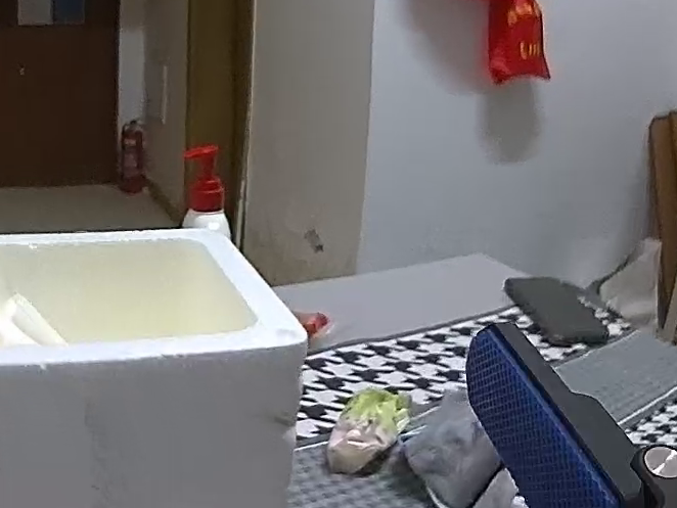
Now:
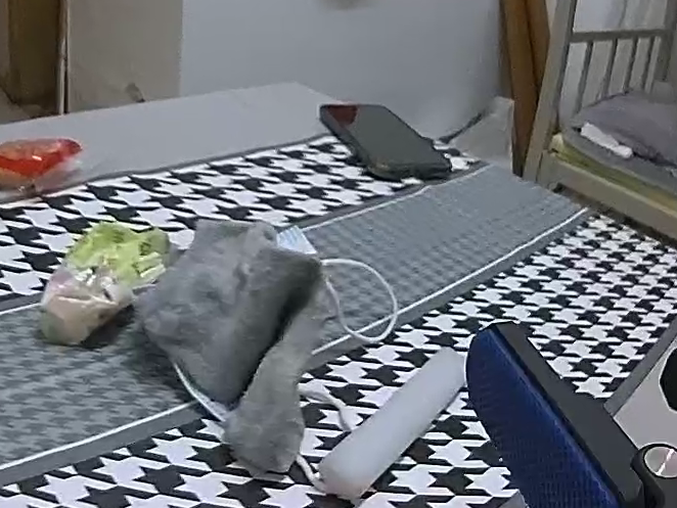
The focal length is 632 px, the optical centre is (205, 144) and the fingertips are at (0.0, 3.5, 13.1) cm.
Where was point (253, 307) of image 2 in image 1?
[485, 448]
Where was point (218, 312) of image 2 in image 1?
[461, 451]
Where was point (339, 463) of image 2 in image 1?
out of view
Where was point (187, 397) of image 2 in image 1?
[434, 507]
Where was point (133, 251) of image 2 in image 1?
[391, 408]
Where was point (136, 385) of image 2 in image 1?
[398, 500]
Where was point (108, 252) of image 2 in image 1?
[374, 409]
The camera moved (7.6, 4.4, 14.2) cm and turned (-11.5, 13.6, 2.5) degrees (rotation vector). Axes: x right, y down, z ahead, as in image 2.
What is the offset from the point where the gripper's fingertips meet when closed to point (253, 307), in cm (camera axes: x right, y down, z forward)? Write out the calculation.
In image 1: (485, 448)
Lens distortion: too large to triangulate
Depth by eye ~ 25.3 cm
Right of the camera ~ 2.0 cm
Down from the camera ~ 6.7 cm
From the fingertips = (right, down, depth) - fingertips = (2.0, 6.7, 25.3) - (0.0, 3.5, 13.1) = (2.0, 3.2, 12.2) cm
Between the fingers? no
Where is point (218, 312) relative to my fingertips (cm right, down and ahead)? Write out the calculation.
In image 1: (461, 451)
Lens distortion: too large to triangulate
Depth by eye ~ 27.4 cm
Right of the camera = (x - centre x) * depth / focal length = (218 - 205) * 27.4 / 632 = 0.6 cm
Down from the camera = (y - centre y) * depth / focal length = (312 - 144) * 27.4 / 632 = 7.3 cm
From the fingertips = (right, down, depth) - fingertips = (0.6, 7.3, 27.4) - (0.0, 3.5, 13.1) = (0.6, 3.8, 14.3) cm
Between the fingers? no
